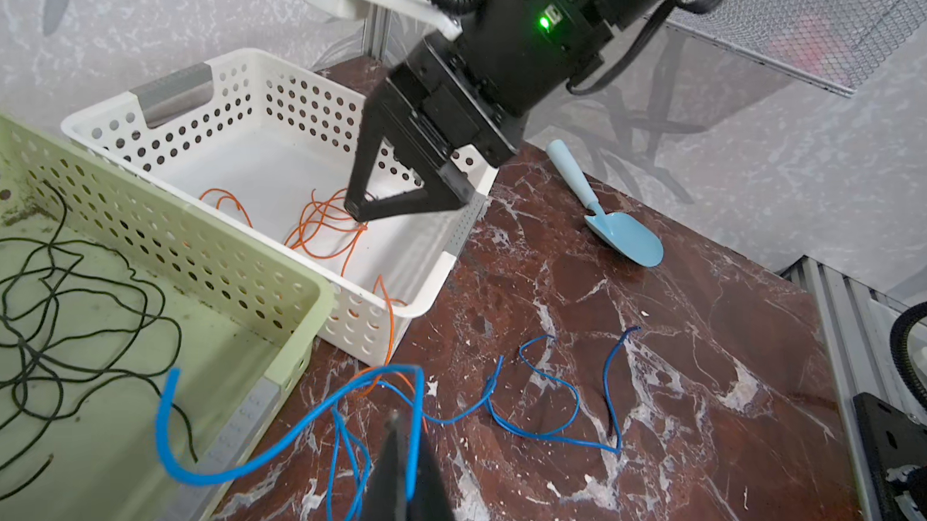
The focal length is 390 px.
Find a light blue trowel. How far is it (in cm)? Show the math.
Position in the image: (623, 232)
Edge pixels: (550, 159), (656, 264)
Size in the image = sqrt((656 - 550)^2 + (264 - 159)^2) = 149 px
True size: about 18.2 cm
Distance = focal length * true size / size in the image = 390 * 18.2 / 149 = 47.6 cm
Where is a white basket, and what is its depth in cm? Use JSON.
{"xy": [267, 144], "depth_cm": 44.8}
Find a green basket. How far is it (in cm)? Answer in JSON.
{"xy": [103, 520], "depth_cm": 20.5}
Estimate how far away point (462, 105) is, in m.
0.181
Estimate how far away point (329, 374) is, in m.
0.287
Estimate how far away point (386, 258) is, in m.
0.372
